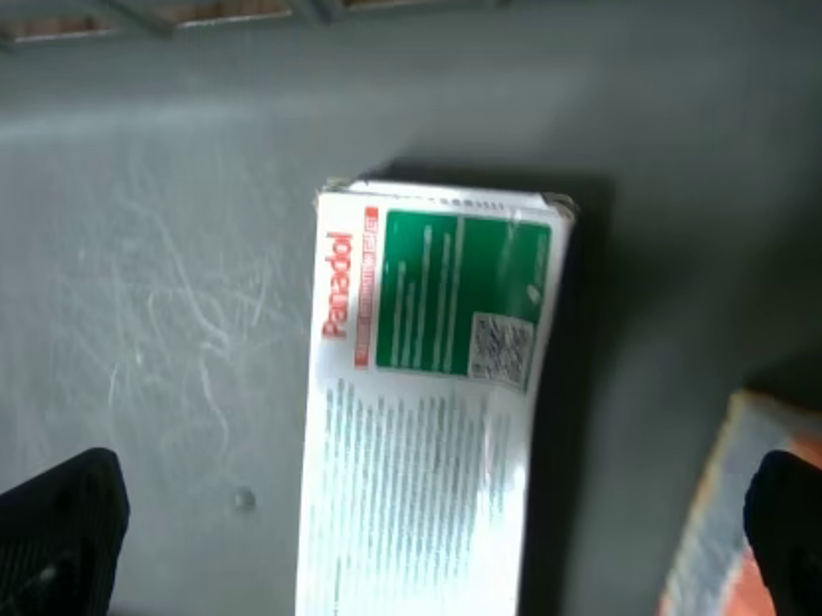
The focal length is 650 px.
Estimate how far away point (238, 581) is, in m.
0.17
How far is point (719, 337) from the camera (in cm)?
14.7
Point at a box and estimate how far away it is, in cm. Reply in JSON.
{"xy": [436, 256], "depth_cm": 13.0}
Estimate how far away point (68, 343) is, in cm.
16.3
